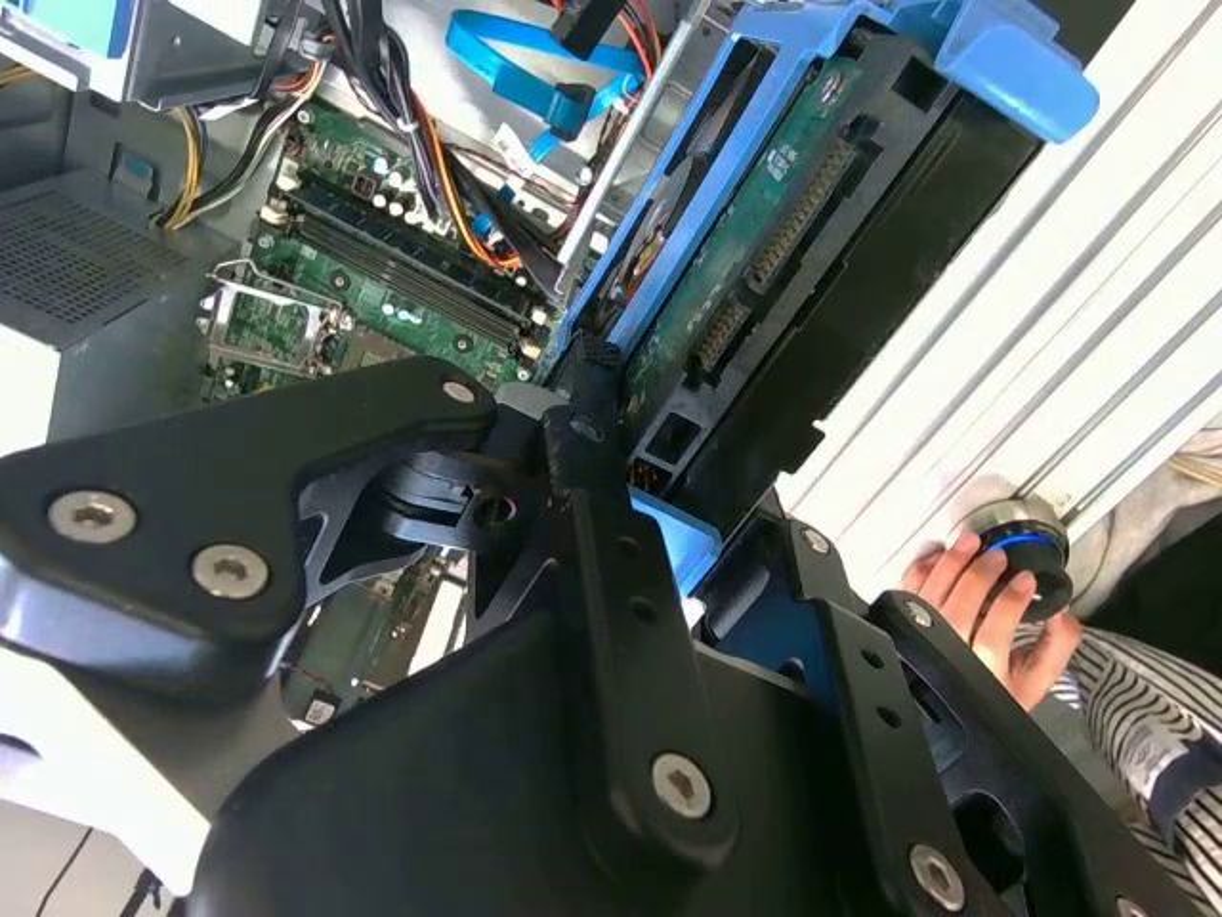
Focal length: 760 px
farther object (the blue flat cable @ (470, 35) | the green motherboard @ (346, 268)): the green motherboard
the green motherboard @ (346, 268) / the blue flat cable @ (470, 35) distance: 22.2 cm
